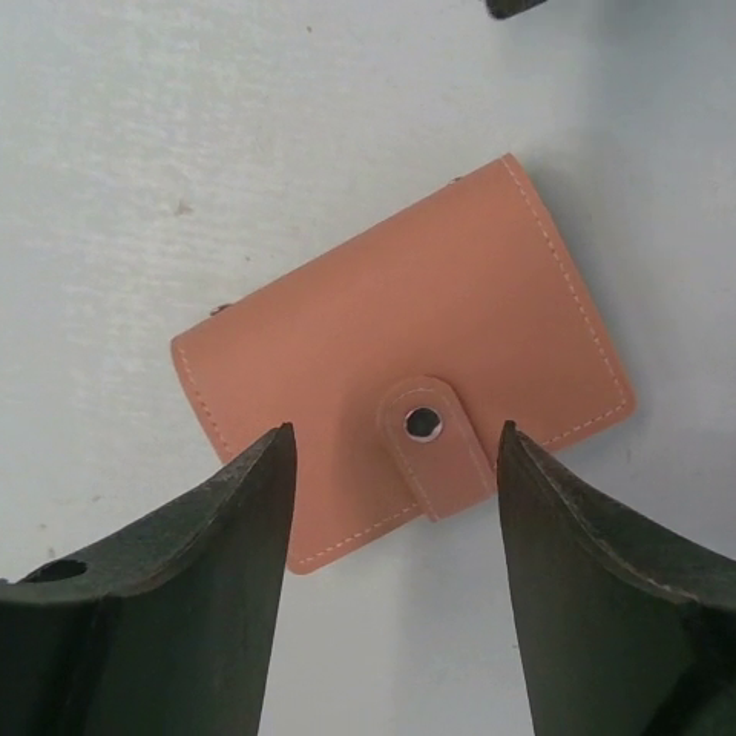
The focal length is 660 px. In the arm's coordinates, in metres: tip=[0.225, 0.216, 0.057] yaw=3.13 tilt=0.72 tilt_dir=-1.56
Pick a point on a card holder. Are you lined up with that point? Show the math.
Card holder: pixel (425, 338)
Going straight down, the gripper lands at: (396, 422)
Error right in the picture: about 0.007 m
Error up in the picture: about 0.021 m
Picture right, in the arm's axes = (cos(yaw), sin(yaw)) = (cos(3.13), sin(3.13)) = (-1.000, 0.012)
Picture up, in the arm's axes = (-sin(yaw), cos(yaw)) = (-0.012, -1.000)
Move = error right * picture right + error up * picture up = 0.007 * (-1.000, 0.012) + 0.021 * (-0.012, -1.000) = (-0.007, -0.021) m
Target = tip + move = (0.225, 0.216) + (-0.007, -0.021) = (0.218, 0.195) m
Distance to move = sqrt((-0.007)^2 + (-0.021)^2) = 0.022 m
Lined up (within 0.02 m)? 0.022 >= 0.02, so no
